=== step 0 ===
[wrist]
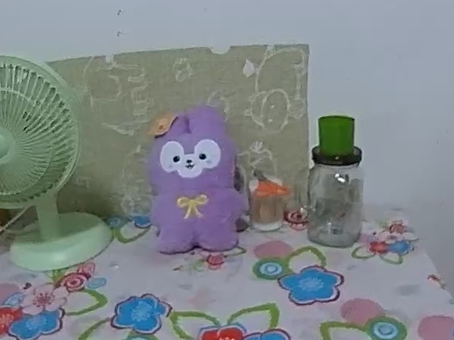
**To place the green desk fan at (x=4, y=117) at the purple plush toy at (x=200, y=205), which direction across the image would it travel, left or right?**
Right.

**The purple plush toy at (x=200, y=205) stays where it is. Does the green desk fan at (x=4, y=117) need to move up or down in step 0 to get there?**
Down.

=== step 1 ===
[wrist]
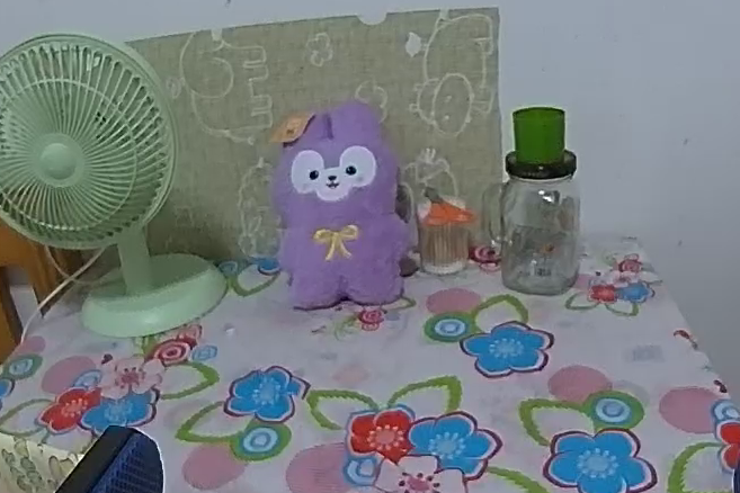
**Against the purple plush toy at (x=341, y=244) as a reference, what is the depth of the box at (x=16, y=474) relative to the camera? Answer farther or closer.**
Closer.

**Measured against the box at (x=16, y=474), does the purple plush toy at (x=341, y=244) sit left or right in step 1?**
Right.

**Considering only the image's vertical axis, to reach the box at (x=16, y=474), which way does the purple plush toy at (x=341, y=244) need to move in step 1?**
Down.

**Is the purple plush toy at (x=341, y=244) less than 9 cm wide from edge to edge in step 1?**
No.

